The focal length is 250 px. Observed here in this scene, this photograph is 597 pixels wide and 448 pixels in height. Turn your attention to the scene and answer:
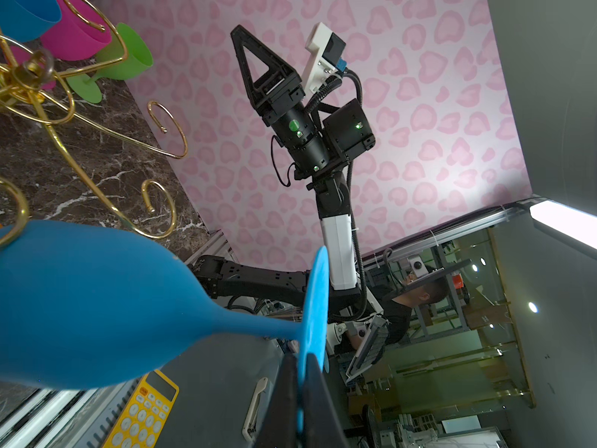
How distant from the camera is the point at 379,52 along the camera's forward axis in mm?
677

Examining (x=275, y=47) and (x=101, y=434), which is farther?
(x=275, y=47)

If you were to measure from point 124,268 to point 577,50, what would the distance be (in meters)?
2.581

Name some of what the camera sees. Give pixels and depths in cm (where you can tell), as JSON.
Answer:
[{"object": "gold scroll", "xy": [7, 201]}, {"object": "light blue wine glass", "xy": [65, 303]}, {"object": "yellow calculator", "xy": [142, 415], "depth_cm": 44.0}]

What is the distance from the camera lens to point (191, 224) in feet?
2.502

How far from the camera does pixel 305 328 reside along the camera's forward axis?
0.283 ft

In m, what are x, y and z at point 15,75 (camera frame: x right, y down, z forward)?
(-0.177, -0.087, 0.155)

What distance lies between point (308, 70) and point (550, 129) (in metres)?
2.629

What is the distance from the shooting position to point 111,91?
2.124 feet

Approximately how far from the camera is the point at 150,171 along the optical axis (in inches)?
26.75

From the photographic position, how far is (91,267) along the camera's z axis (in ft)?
0.351

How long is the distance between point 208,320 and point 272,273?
1.524 feet

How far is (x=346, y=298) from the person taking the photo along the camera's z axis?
0.504m

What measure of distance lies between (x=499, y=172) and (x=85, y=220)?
1020mm

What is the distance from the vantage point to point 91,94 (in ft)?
1.916

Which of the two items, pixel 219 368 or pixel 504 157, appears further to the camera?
pixel 504 157

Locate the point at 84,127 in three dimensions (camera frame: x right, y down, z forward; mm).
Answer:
(-467, -196, 544)

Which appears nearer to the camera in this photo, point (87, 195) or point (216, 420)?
point (87, 195)
